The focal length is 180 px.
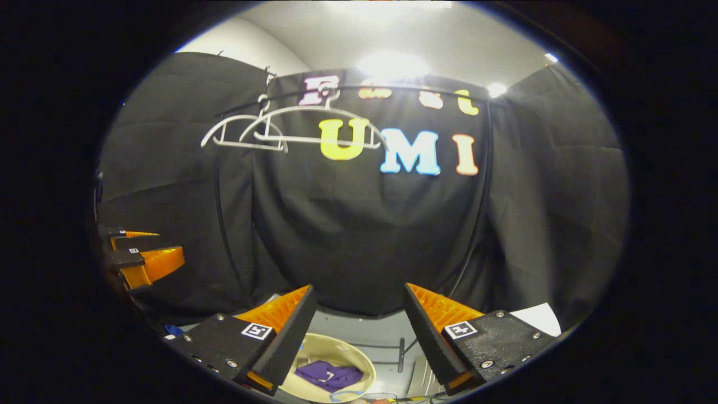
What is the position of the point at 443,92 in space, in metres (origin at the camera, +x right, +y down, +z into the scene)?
(0.194, -0.299, 0.308)

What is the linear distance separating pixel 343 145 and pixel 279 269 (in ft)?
3.408

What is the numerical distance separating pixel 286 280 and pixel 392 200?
95.0 cm

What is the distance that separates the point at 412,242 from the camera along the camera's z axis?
3.305ft

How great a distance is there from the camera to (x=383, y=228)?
3.295 ft

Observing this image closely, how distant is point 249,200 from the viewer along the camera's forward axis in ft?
3.421

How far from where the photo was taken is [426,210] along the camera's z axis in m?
0.981

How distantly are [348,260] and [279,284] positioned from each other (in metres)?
0.606

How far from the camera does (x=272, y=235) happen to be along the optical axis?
3.400 feet

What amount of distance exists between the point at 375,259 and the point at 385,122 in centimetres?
93.9

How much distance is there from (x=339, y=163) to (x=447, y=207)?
0.694 m

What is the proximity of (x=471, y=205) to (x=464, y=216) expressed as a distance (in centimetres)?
9.4

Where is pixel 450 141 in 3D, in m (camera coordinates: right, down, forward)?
(0.553, -0.452, 0.941)

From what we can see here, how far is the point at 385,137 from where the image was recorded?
0.979 metres

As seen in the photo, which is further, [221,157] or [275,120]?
[275,120]

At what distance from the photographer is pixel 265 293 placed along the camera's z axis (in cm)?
105.9

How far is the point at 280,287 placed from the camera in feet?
3.724

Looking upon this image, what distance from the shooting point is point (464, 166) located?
940mm

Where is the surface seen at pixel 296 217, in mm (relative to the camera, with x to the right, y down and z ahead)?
(-377, 76, 1022)
